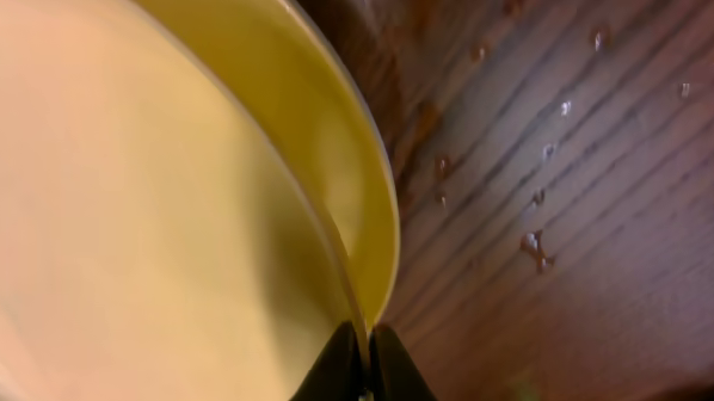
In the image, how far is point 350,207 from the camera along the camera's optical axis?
126mm

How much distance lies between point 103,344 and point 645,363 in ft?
0.73

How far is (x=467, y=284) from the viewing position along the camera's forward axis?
15.0 centimetres

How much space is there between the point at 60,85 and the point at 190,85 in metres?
0.04

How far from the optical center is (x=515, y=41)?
100 mm

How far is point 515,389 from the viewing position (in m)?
0.19

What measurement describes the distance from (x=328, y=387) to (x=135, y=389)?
11.3cm

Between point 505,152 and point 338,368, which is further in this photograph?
point 505,152

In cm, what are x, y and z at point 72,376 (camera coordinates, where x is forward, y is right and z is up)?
(14.2, -10.4, -6.5)

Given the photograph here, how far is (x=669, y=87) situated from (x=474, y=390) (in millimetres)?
155

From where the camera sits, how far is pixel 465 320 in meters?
0.16

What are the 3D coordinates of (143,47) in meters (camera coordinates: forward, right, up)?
(0.088, -0.048, 0.035)

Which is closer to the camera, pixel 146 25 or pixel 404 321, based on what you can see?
pixel 146 25

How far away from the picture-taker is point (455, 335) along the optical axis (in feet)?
0.55

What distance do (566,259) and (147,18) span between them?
14.9cm

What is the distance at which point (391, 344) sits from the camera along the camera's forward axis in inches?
3.09

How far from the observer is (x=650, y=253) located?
0.14 metres

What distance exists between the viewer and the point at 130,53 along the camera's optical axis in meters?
0.09

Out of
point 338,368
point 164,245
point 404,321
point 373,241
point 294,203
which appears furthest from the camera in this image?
point 404,321

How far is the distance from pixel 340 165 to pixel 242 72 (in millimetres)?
38

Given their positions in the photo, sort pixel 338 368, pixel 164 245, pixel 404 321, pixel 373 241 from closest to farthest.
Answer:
pixel 338 368
pixel 164 245
pixel 373 241
pixel 404 321

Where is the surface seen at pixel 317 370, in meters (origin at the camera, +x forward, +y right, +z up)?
(0.068, -0.007, -0.030)
